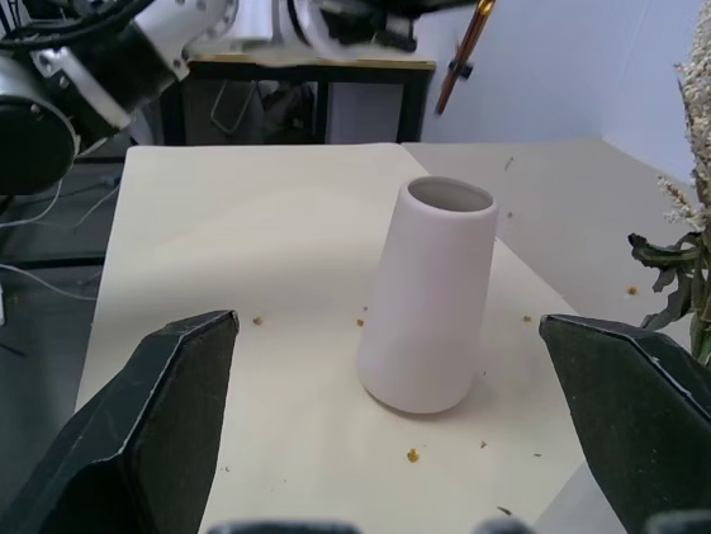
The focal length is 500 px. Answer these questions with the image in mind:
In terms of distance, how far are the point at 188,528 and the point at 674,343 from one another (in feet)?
0.260

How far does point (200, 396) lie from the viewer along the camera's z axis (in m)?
0.080

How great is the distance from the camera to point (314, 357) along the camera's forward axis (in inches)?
14.54

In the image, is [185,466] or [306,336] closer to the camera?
[185,466]

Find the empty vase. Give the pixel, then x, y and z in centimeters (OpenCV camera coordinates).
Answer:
(432, 296), at (4.4, 1.6, 28.2)

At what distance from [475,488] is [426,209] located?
16.5cm

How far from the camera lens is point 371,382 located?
31.8 centimetres

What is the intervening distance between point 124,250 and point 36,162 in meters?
0.194

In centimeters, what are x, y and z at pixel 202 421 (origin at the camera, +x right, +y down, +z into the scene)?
(-2.5, 2.5, 8.0)

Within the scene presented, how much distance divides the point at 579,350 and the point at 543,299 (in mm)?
397

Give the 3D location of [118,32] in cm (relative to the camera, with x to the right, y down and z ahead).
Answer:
(-13.7, -13.6, 28.6)

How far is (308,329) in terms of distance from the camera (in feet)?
1.294

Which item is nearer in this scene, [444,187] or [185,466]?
[185,466]

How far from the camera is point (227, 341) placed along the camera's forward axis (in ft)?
0.317

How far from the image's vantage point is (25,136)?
0.275m

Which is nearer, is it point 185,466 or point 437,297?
point 185,466

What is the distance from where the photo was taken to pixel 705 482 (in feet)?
0.202

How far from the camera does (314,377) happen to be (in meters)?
0.352
